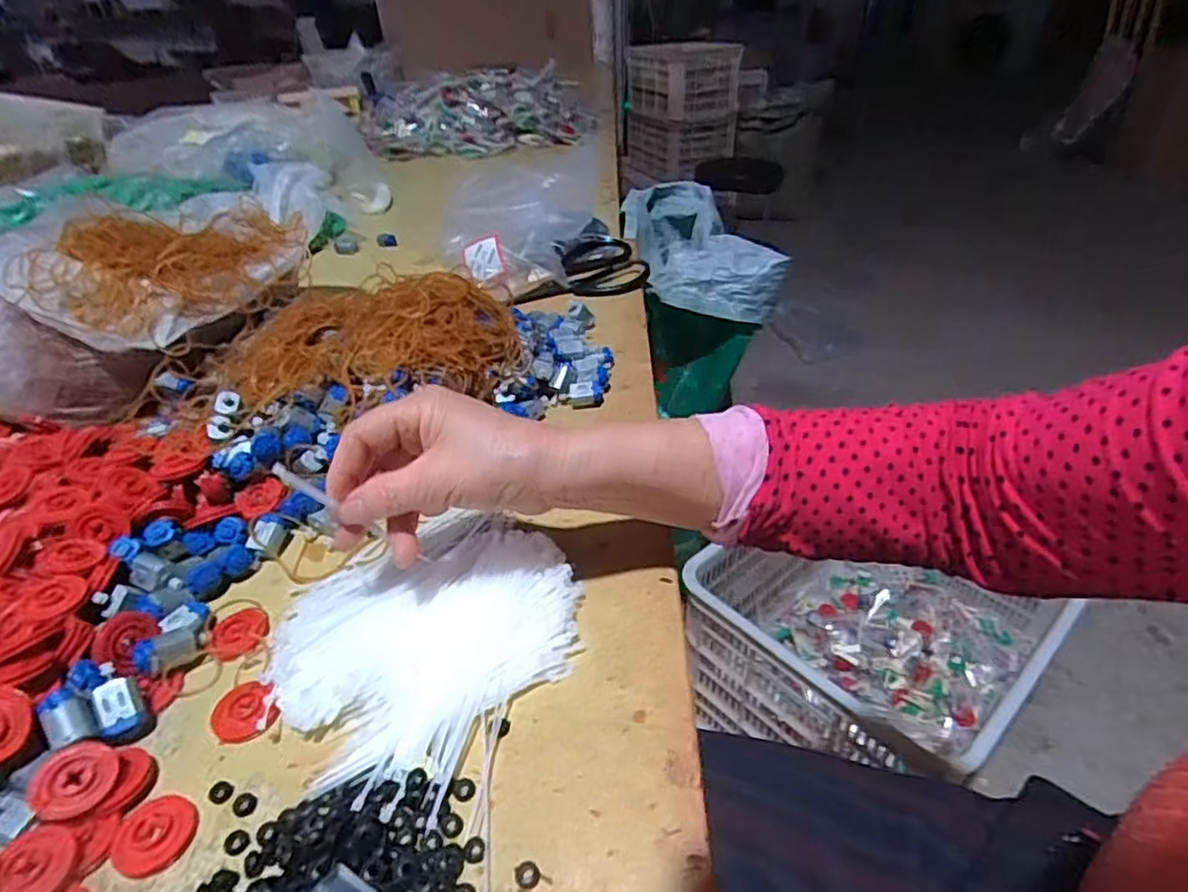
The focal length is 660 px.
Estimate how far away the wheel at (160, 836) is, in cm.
29.1
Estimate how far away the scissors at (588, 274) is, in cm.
75.6
